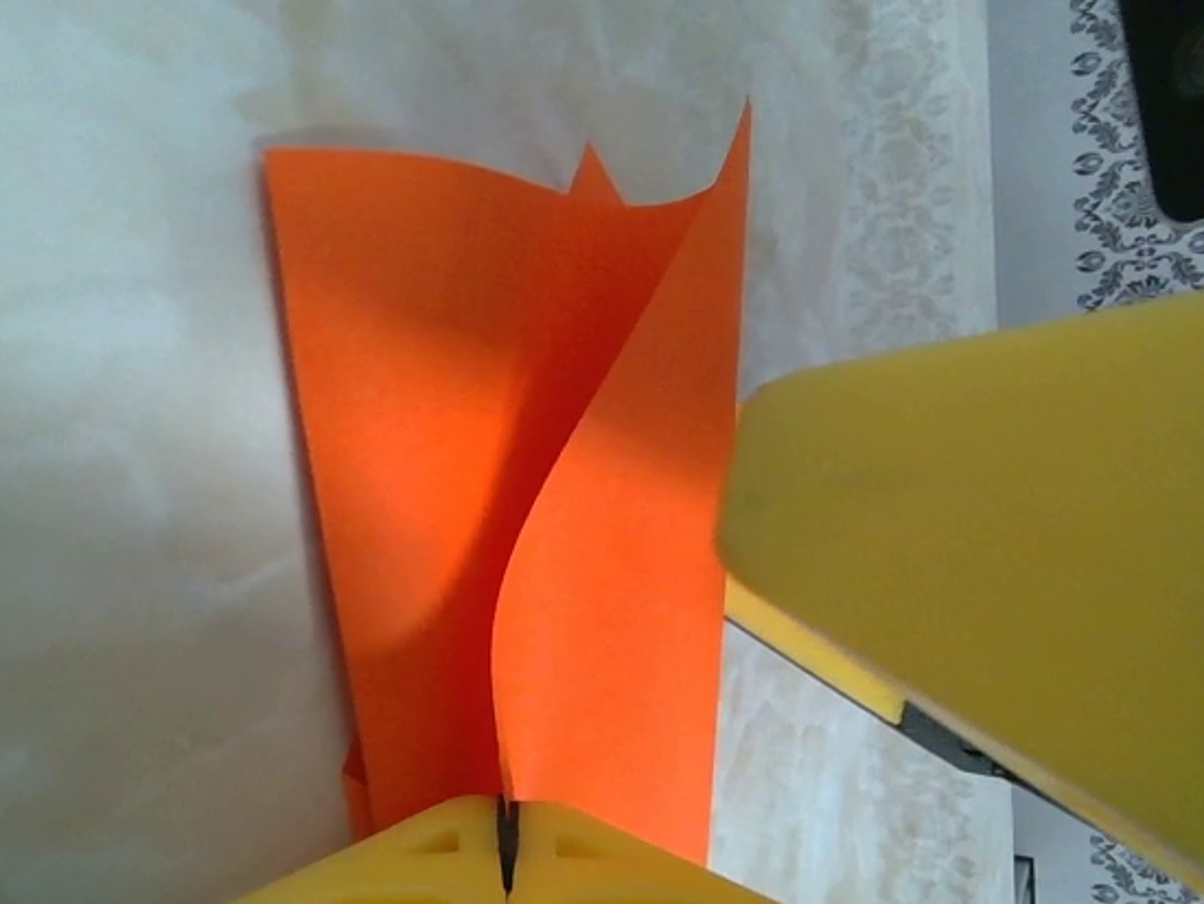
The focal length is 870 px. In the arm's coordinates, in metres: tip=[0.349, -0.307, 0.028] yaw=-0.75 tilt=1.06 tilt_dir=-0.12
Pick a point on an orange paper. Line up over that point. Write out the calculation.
Orange paper: at (410, 438)
Where the gripper would land: (425, 829)
Gap right in the image ~ -0.009 m
Gap up in the image ~ 0.045 m
Image right, in the arm's axes = (cos(yaw), sin(yaw)) = (cos(-0.75), sin(-0.75)) = (0.732, -0.682)
Image up, in the arm's axes = (-sin(yaw), cos(yaw)) = (0.682, 0.732)
Move = gap right * image right + gap up * image up = -0.009 * (0.732, -0.682) + 0.045 * (0.682, 0.732) = (0.024, 0.039) m
Goal = tip + move = (0.349, -0.307) + (0.024, 0.039) = (0.373, -0.268) m
Length of the move = sqrt(0.024**2 + 0.039**2) = 0.046 m
Lined up to begin with (within 0.02 m)? 0.046 >= 0.02, so no
